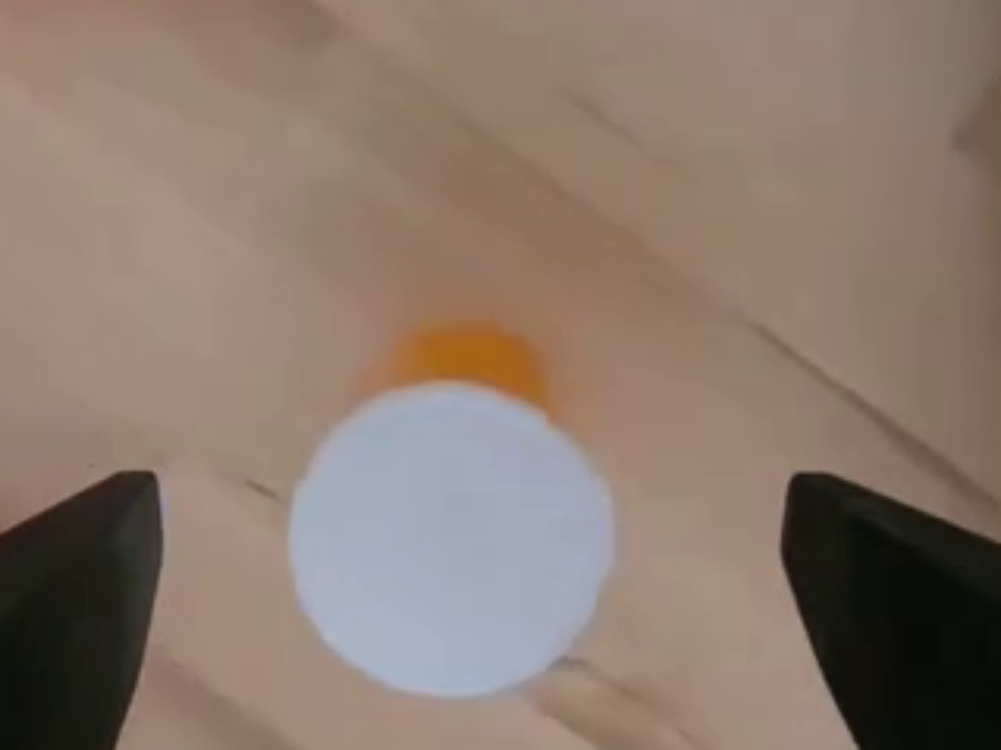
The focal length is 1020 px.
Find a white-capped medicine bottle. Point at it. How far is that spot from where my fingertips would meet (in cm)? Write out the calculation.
Where the fingertips would meet: at (483, 509), depth ≈ 10.9 cm
White-capped medicine bottle: at (453, 535), depth ≈ 13.9 cm
Ahead = object depth - fingertip depth = 13.9 - 10.9 = 3.0 cm
Right of the fingertips ≈ -0.1 cm
Down from the fingertips ≈ 0.9 cm
Straight-line distance = √(ahead² + right² + down²) = √(3.0² + (-0.1)² + 0.9²) = 3.1 cm
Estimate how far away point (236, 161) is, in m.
0.198
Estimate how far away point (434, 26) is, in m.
0.189
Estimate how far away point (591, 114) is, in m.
0.190
